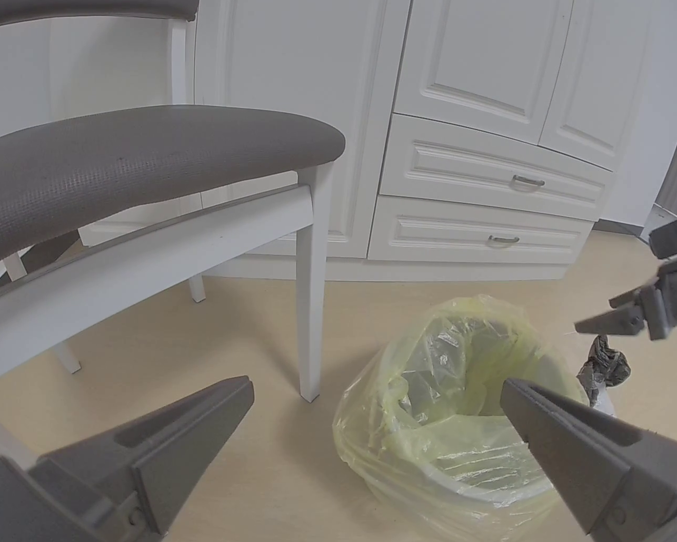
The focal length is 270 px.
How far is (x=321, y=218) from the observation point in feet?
0.890

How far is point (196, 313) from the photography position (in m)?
0.607

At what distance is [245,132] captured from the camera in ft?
0.519

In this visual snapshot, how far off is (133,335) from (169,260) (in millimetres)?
525

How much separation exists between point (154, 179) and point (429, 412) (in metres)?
0.311

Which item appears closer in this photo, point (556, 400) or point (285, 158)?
point (556, 400)

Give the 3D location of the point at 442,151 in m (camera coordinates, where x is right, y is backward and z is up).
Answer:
(0.226, -0.539, 0.263)

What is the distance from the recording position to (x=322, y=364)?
53.5 centimetres

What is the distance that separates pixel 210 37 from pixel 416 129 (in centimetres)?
44.9

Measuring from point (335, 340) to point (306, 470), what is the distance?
273 mm

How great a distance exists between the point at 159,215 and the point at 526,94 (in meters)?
0.907

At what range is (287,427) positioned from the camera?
0.422m

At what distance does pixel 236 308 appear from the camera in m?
0.637

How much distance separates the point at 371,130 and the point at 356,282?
40.1 cm

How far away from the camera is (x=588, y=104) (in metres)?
0.458

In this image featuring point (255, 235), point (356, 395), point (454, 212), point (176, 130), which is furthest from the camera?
point (454, 212)

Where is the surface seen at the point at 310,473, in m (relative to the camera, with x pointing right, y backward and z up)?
(-0.050, -0.364, -0.306)

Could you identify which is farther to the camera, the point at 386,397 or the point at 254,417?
the point at 254,417

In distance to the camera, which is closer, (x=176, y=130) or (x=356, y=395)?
(x=176, y=130)

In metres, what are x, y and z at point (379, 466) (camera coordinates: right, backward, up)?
(0.028, -0.190, -0.156)

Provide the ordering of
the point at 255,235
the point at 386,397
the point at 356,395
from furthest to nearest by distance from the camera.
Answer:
the point at 356,395 → the point at 386,397 → the point at 255,235

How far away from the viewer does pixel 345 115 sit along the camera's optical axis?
0.491 m

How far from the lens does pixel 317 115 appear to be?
1.607 feet
